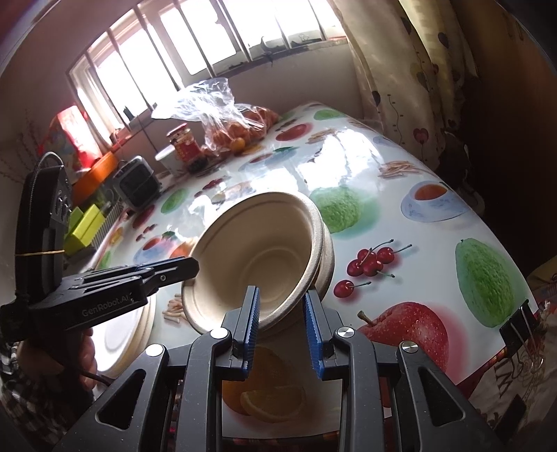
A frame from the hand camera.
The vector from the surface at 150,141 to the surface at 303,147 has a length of 0.68 meters.
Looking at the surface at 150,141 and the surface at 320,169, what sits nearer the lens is the surface at 320,169.
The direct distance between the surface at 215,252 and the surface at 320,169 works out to 0.22 meters.
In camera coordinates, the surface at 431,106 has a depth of 0.35 meters.
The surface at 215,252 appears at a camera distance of 0.20 meters.
